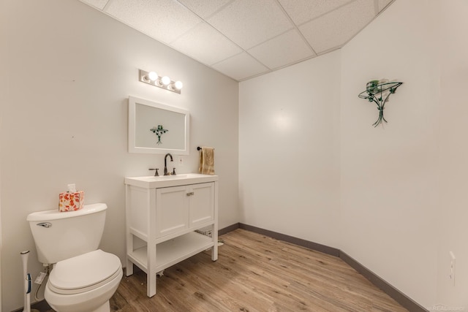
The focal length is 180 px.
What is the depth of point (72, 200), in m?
1.36
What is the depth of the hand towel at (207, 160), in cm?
243.4
